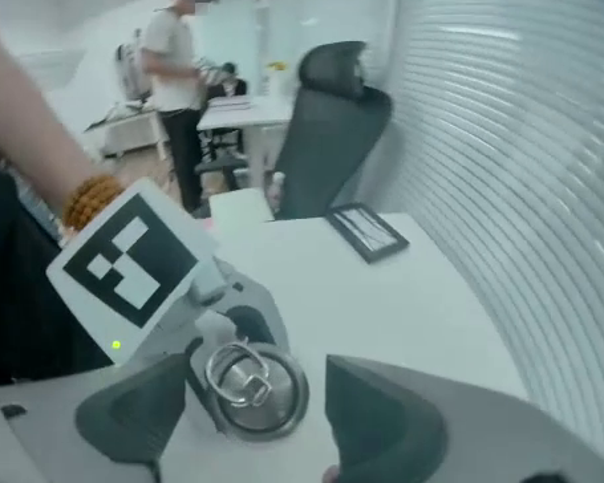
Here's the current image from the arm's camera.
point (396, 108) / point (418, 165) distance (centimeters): 18.0
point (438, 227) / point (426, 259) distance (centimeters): 13.2
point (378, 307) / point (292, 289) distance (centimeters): 13.3
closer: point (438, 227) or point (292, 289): point (292, 289)
